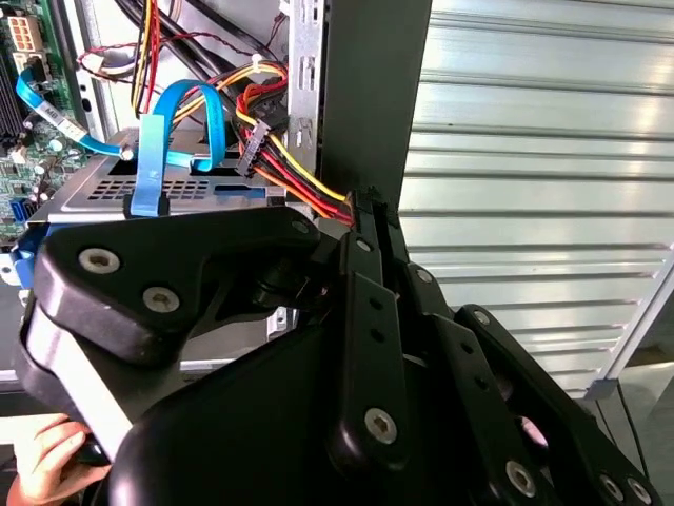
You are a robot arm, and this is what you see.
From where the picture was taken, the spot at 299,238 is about 112 mm away.
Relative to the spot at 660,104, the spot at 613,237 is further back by 77 mm.
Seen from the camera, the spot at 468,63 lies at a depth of 321 mm.
